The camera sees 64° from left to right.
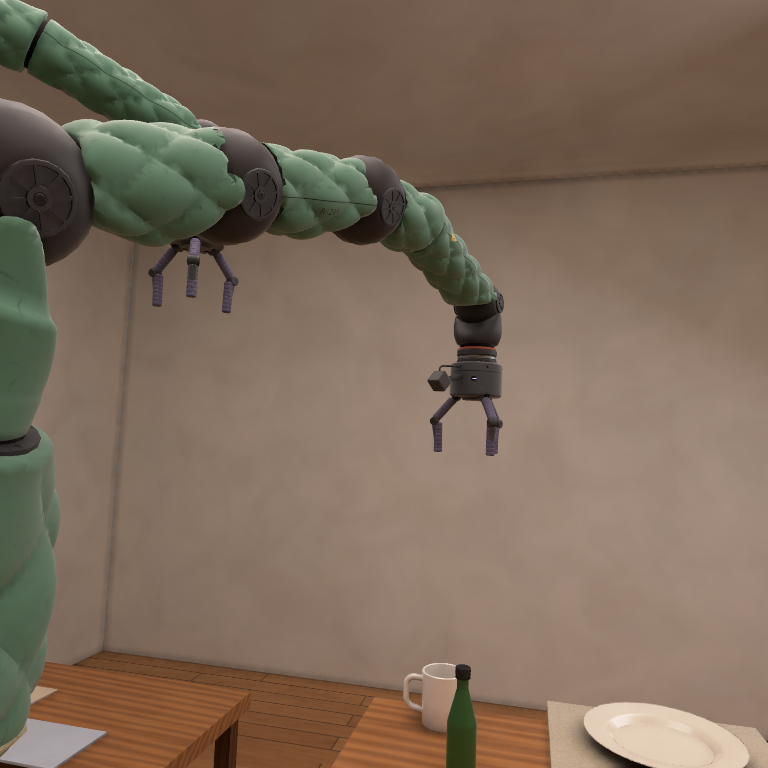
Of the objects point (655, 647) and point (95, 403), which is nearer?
point (655, 647)

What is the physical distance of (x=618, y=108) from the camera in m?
2.486

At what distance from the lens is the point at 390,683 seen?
3.099 meters

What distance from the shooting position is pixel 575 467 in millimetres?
2993

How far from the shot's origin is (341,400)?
130.25 inches

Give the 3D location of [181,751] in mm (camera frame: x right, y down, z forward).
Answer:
(-504, 914, 1516)

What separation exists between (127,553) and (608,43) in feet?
11.228

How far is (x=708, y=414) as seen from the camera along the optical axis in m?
2.878

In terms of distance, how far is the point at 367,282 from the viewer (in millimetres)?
3340

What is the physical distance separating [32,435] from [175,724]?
4.945 feet

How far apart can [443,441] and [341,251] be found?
1194 millimetres

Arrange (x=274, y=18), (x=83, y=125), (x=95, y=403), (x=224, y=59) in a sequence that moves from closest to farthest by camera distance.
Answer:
(x=83, y=125), (x=274, y=18), (x=224, y=59), (x=95, y=403)

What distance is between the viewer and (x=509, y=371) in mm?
3114

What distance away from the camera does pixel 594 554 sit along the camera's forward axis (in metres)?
2.934

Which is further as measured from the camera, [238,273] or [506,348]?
[238,273]

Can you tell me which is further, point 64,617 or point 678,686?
point 64,617

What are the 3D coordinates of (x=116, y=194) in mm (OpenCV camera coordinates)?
(-196, -139, 446)

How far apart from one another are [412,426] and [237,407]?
1013 mm

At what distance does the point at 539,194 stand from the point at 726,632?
227.8cm

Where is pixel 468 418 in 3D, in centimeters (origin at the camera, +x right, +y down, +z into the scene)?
(43.5, 17.8, 313.9)

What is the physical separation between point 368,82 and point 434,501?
1962 millimetres

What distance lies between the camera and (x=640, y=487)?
2.916 metres

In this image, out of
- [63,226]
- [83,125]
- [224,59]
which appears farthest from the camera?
[224,59]
